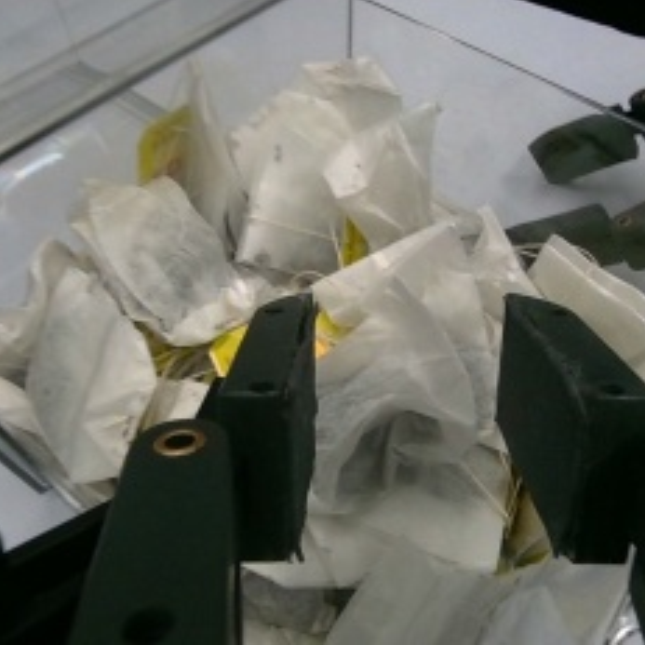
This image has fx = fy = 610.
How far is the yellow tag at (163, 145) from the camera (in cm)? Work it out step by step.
Actual span ≈ 1.3 cm
Edges: (138, 145), (185, 145)
Apparent span = 185 - 138 = 47 px
Distance from the camera = focal length * actual span / apparent span = 610 * 1.3 / 47 = 16.9 cm
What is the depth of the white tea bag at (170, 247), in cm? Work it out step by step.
Actual span ≈ 3.1 cm
Edges: (115, 293), (204, 221)
Apparent span = sqrt((204 - 115)^2 + (293 - 221)^2) = 114 px
Distance from the camera = focal length * actual span / apparent span = 610 * 3.1 / 114 = 16.6 cm
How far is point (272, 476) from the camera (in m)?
0.076
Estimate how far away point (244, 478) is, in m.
0.077
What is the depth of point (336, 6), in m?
0.183
